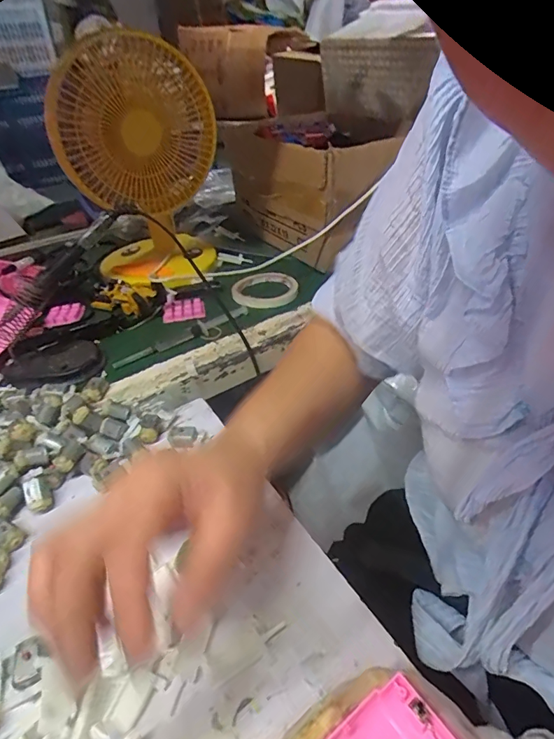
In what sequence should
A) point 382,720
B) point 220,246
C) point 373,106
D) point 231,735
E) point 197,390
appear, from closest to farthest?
point 382,720, point 231,735, point 197,390, point 220,246, point 373,106

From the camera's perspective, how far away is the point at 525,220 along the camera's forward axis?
8.39 inches

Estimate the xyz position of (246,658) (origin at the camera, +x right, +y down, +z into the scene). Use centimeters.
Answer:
(-2.0, 18.9, 28.8)

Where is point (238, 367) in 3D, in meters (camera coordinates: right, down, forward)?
(-0.047, -0.002, 0.547)

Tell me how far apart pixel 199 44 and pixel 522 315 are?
183.5 centimetres

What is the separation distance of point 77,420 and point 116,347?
0.156 m

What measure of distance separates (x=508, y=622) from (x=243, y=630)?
0.542ft

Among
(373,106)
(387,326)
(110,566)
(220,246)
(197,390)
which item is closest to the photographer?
(110,566)

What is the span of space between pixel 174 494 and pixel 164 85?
1.845 ft

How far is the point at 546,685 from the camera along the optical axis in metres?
0.291

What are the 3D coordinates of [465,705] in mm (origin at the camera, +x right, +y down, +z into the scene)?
(144, 255, 335)

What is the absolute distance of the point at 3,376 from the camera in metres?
0.537

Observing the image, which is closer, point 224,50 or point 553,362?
point 553,362

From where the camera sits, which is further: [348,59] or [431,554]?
[348,59]

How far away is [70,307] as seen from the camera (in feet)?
2.161

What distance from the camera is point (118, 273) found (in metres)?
0.705

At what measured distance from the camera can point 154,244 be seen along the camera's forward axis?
0.774 metres

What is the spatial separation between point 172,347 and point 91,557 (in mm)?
399

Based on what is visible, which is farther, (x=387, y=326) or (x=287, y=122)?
(x=287, y=122)

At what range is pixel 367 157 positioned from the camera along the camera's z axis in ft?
2.043

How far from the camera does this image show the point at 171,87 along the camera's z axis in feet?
1.889

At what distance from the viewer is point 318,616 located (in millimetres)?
306

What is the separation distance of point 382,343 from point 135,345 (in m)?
0.352
